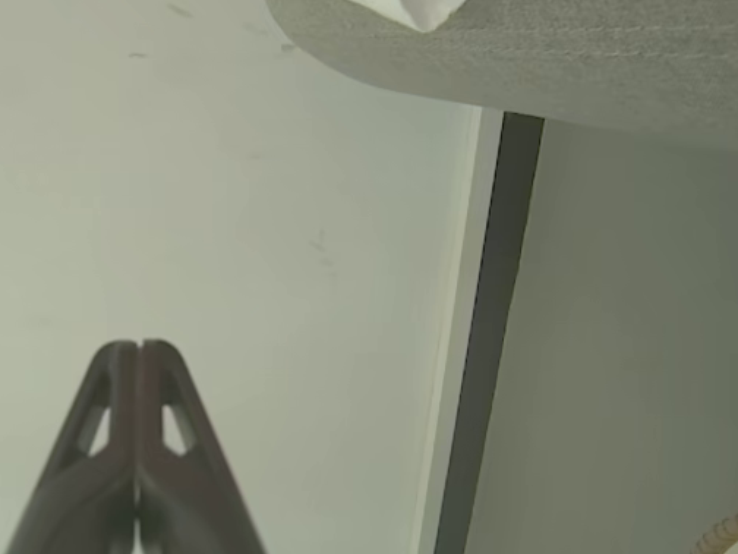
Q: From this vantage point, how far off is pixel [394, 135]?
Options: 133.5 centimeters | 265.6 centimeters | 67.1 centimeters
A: 67.1 centimeters
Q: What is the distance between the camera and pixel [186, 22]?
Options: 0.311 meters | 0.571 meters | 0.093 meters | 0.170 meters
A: 0.571 meters
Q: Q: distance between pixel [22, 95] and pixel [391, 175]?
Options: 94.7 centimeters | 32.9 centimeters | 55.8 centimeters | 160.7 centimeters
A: 32.9 centimeters
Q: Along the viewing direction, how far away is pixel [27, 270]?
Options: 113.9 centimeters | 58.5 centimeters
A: 58.5 centimeters
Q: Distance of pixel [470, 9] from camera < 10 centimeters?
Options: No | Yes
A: No
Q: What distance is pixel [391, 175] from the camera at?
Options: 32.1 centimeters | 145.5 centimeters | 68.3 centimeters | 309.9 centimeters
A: 68.3 centimeters
